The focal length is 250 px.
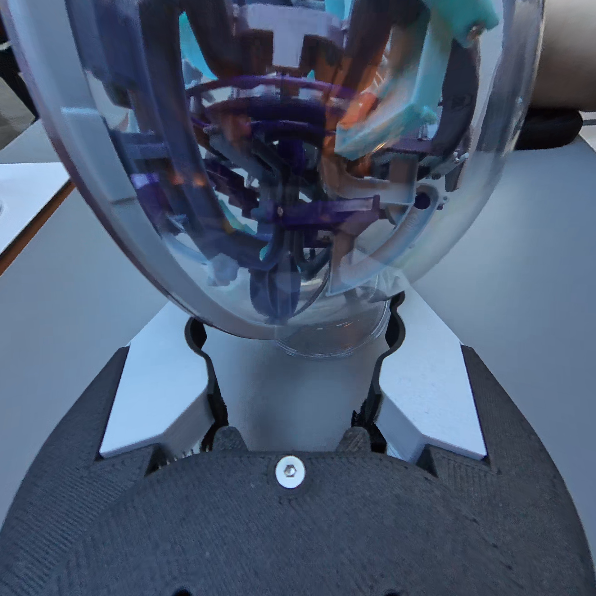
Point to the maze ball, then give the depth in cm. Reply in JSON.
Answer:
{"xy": [274, 177], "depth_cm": 7.1}

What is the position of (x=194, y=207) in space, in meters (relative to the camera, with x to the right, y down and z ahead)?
(-0.025, -0.022, 0.061)

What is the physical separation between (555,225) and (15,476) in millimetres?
427

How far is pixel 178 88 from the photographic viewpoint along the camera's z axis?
55 millimetres

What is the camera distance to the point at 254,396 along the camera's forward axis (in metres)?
0.162

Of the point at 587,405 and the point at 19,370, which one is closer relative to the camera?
the point at 587,405

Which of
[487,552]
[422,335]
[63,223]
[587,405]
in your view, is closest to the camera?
[487,552]

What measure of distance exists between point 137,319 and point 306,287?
0.176 metres

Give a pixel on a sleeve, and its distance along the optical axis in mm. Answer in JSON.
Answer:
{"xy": [567, 64], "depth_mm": 232}

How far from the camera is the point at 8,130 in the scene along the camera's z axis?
225.0 cm

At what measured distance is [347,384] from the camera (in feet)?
0.528

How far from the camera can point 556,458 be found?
133 mm

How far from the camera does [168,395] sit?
69 mm

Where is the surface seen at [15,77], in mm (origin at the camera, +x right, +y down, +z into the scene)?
(-1755, -1366, 1551)

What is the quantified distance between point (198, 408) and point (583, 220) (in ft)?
1.059

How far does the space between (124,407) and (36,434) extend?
16.3cm

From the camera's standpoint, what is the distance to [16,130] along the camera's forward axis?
2.234 m

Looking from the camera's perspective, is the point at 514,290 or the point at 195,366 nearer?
the point at 195,366

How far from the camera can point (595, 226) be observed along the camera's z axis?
21.0 cm

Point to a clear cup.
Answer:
(322, 341)
